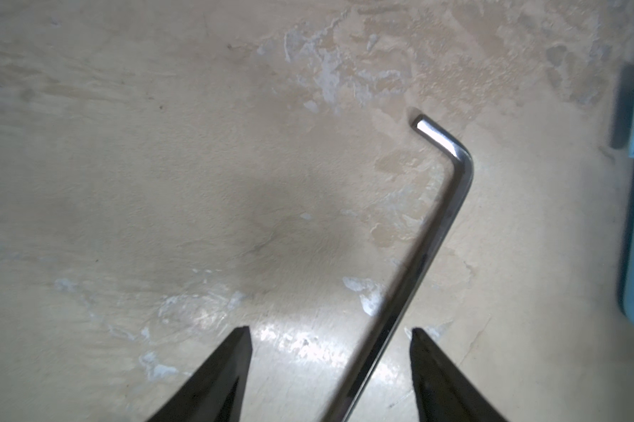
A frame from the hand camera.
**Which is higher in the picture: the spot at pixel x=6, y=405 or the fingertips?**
the fingertips

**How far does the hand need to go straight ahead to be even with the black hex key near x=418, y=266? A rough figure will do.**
4 cm

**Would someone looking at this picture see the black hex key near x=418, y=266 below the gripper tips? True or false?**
false

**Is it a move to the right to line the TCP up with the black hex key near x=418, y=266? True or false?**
true

